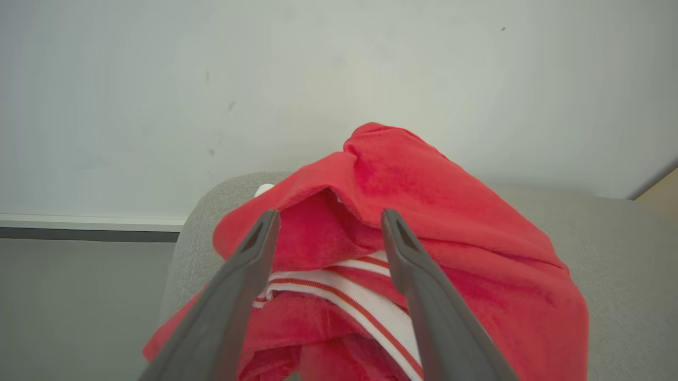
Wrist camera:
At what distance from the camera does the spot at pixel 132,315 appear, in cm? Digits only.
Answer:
42.7
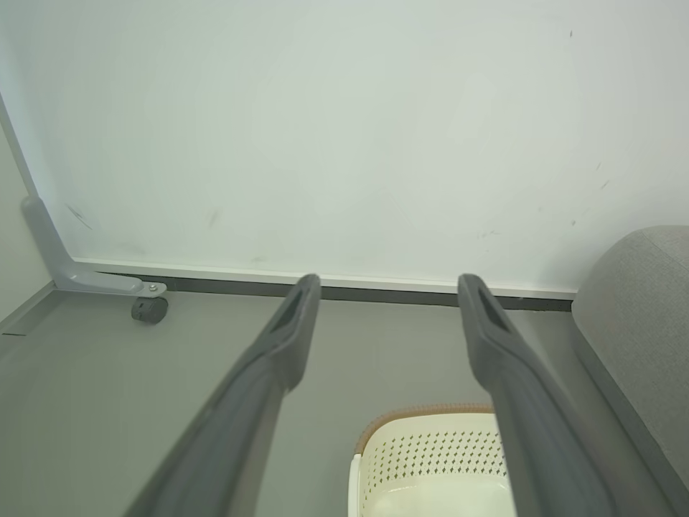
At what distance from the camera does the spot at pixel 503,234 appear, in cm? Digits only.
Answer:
71.8
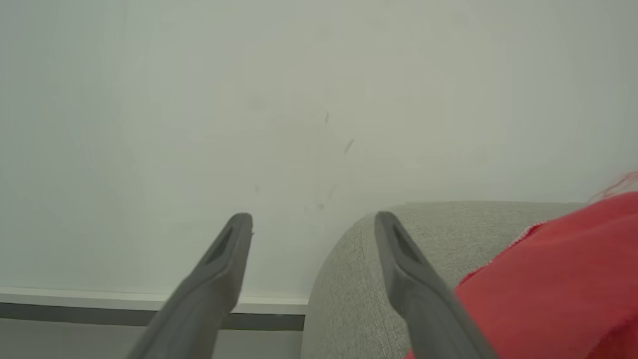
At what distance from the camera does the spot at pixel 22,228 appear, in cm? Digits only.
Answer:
44.0
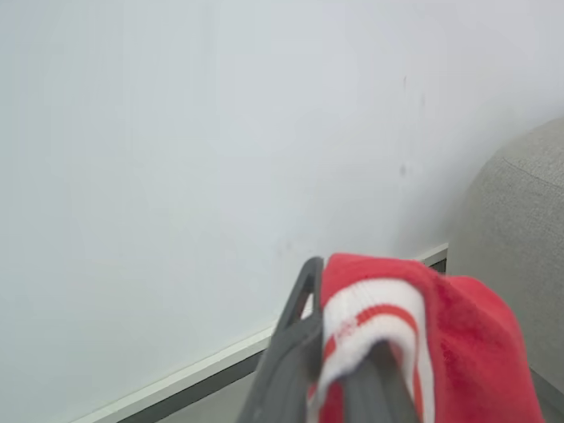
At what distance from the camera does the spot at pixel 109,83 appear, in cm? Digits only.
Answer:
36.3
